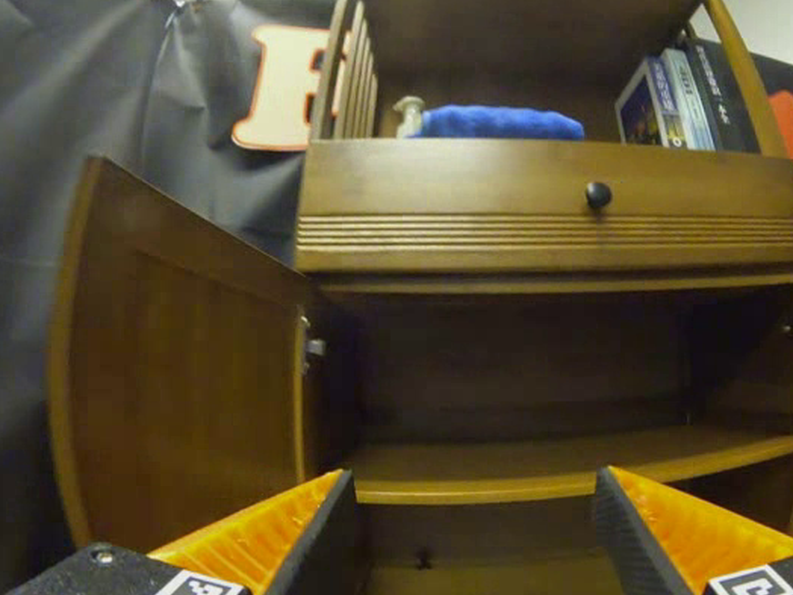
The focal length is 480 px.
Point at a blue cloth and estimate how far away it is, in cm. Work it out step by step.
Pixel: (457, 120)
Edge pixels: (423, 121), (580, 124)
Apparent size = √((580 − 423)² + (124 − 121)²) = 157 px
Actual size ≈ 17.1 cm
Depth = focal length × actual size ÷ apparent size = 480 × 17.1 ÷ 157 = 52.3 cm
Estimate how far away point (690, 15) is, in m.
0.680
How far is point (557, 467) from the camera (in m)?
0.455
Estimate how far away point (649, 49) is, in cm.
76.0
